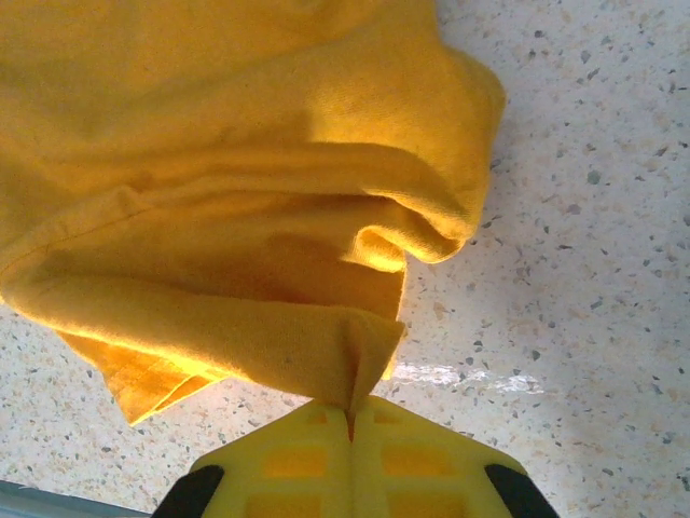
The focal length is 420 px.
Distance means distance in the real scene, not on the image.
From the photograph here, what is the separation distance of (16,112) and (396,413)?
180 mm

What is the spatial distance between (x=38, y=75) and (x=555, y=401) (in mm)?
221

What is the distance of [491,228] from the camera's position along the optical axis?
0.436 ft

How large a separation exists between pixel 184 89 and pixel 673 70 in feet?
0.482

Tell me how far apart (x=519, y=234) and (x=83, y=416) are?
8.04 inches

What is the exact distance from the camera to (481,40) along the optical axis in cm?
12.3

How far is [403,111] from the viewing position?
125 mm

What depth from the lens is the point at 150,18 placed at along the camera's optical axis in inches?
5.66

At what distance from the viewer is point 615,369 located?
131 mm

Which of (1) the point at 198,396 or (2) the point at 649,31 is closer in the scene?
(2) the point at 649,31

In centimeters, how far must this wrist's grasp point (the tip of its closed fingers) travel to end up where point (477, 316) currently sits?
6.5

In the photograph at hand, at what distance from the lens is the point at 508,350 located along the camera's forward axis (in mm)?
139

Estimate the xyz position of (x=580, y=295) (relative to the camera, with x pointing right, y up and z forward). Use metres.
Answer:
(0.072, -0.010, 0.130)

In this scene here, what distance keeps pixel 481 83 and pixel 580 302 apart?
0.073 meters

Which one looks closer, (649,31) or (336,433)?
(336,433)

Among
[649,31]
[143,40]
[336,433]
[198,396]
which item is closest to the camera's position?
[336,433]

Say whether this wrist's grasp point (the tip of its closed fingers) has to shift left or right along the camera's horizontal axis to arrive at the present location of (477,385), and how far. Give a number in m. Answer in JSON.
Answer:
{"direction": "right", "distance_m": 0.043}

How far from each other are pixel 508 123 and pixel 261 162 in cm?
7.8

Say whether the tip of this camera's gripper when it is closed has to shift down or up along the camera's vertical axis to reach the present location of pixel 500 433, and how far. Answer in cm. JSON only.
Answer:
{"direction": "down", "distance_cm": 2.4}

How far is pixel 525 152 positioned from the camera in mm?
126

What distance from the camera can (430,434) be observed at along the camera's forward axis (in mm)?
73

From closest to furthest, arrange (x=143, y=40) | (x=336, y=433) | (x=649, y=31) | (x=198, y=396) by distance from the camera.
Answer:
(x=336, y=433), (x=649, y=31), (x=143, y=40), (x=198, y=396)

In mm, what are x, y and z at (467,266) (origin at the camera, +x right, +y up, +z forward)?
(39, -1, 137)

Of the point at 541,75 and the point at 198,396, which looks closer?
the point at 541,75

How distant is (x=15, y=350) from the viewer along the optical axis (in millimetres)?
198

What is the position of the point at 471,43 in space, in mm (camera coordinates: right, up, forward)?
(37, 65, 124)

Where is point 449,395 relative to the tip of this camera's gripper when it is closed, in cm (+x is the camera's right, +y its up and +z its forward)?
(3.4, -1.1, 5.4)
